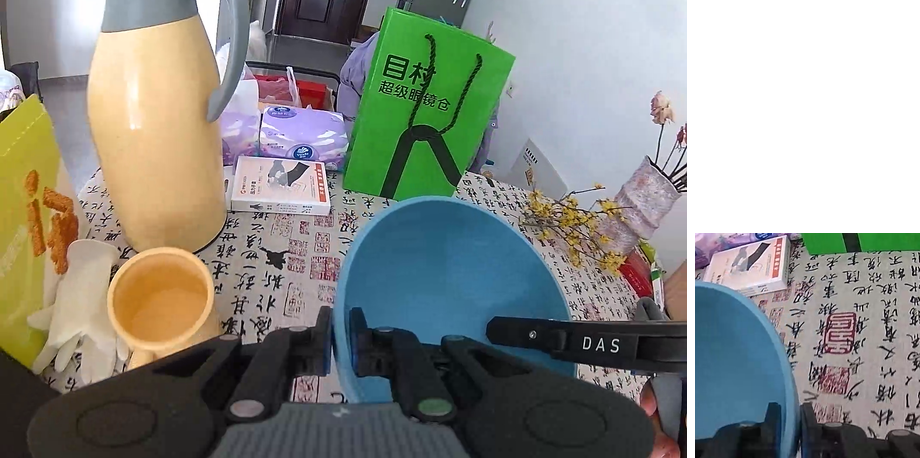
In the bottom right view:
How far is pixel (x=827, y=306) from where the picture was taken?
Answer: 15.0 inches.
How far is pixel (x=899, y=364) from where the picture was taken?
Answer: 12.3 inches.
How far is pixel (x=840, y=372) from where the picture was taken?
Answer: 12.9 inches.
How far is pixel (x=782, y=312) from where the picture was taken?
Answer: 15.6 inches.
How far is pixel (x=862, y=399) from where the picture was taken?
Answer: 11.9 inches.
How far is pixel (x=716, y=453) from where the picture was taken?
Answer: 3.0 inches.
